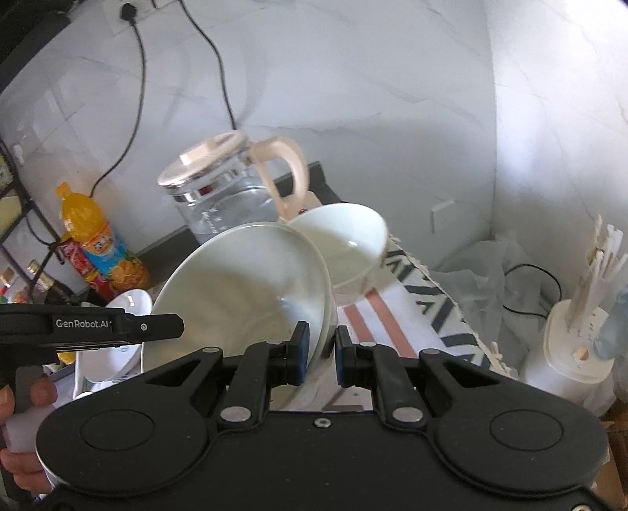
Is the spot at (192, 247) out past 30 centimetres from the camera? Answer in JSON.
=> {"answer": true}
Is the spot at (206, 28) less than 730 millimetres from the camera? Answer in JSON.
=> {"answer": true}
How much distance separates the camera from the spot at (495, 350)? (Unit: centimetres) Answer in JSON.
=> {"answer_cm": 27.7}
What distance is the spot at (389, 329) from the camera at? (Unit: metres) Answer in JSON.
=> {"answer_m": 0.329}
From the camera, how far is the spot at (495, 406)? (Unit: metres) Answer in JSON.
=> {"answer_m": 0.053}
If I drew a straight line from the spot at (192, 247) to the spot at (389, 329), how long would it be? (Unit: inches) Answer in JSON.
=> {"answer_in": 17.3}
